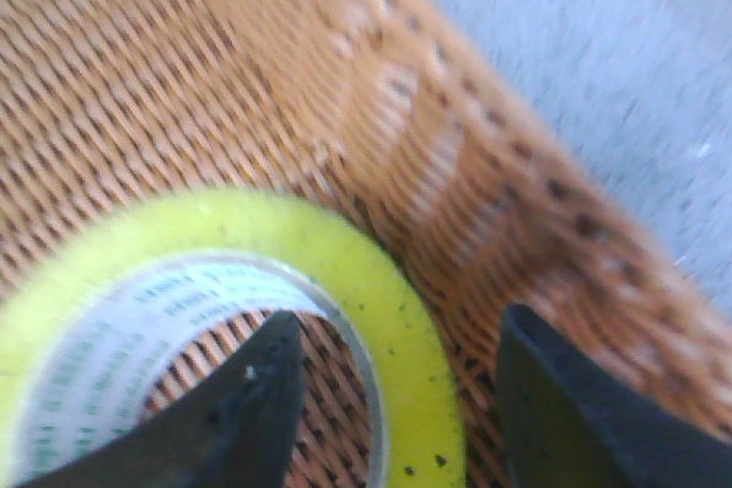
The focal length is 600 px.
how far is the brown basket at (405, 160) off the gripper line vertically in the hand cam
Up by 1.0 inches

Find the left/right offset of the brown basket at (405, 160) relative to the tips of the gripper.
Right by 0.2 inches

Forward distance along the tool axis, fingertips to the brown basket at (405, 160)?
2.5 inches

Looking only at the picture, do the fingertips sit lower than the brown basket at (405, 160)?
Yes

